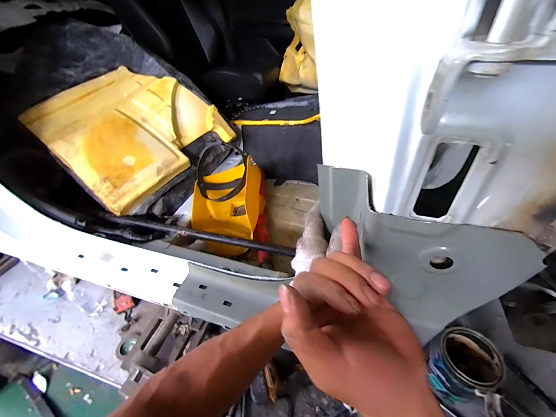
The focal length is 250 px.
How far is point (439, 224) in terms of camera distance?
0.749 ft

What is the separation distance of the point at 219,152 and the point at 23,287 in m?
1.218

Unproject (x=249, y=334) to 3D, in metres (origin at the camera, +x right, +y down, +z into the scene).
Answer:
(-0.038, 0.166, 0.333)

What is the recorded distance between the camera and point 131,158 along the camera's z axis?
0.809 m

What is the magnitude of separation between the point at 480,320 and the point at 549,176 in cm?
104.2

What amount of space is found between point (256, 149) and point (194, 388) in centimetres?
91.8

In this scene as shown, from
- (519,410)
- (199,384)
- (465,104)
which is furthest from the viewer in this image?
(519,410)

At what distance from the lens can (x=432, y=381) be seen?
0.818m

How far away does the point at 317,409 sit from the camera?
76.8 cm

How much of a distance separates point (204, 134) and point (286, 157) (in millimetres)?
340

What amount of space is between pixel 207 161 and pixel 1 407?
186.2 centimetres

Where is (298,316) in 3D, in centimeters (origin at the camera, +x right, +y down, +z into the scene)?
(1.4, 7.6, 17.9)

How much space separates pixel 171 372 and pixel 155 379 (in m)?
0.020

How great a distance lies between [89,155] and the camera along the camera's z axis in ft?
2.631

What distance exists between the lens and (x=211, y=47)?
1563 mm

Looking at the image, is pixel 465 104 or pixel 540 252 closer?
pixel 465 104

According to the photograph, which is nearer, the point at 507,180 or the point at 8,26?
the point at 507,180

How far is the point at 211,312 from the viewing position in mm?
560

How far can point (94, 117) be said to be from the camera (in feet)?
2.789

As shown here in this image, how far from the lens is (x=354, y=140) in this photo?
29.3cm

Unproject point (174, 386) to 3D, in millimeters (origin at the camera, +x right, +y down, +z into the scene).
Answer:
(-122, 209, 296)

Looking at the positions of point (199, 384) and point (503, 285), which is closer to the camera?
point (503, 285)

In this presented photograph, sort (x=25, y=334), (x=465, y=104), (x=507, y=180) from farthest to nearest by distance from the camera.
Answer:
(x=25, y=334) > (x=507, y=180) > (x=465, y=104)
